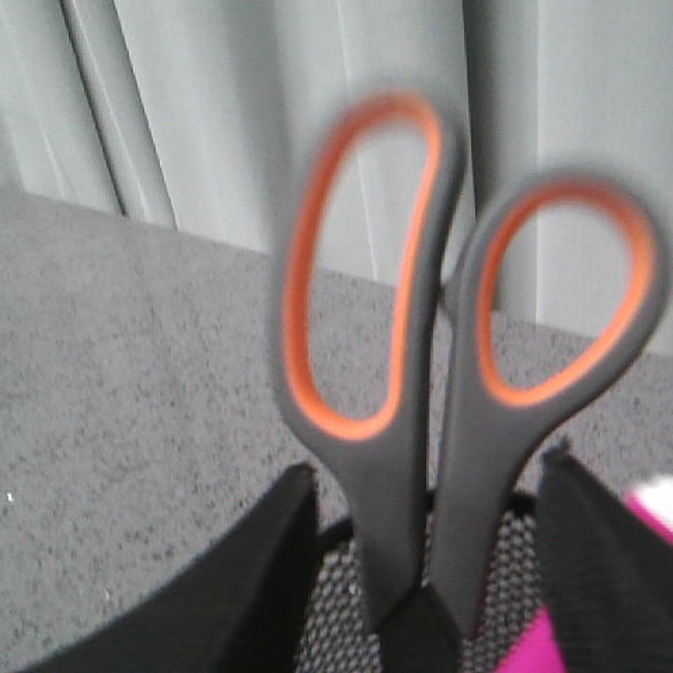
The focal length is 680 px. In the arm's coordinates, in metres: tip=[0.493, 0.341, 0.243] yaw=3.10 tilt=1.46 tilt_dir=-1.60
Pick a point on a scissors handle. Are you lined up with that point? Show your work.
Scissors handle: at (499, 421)
Spot straight below the gripper: (451, 654)
Offset right in the image: about 0.013 m
Offset up in the image: about 0.024 m
Image right, in the arm's axes = (cos(yaw), sin(yaw)) = (cos(3.10), sin(3.10)) = (-0.999, 0.042)
Image up, in the arm's axes = (-sin(yaw), cos(yaw)) = (-0.042, -0.999)
Move = offset right * image right + offset up * image up = 0.013 * (-0.999, 0.042) + 0.024 * (-0.042, -0.999) = (-0.014, -0.023) m
Target = tip + move = (0.493, 0.341) + (-0.014, -0.023) = (0.479, 0.318) m
Distance to move = sqrt((-0.014)^2 + (-0.023)^2) = 0.027 m
Lined up (within 0.02 m)? 0.027 >= 0.02, so no
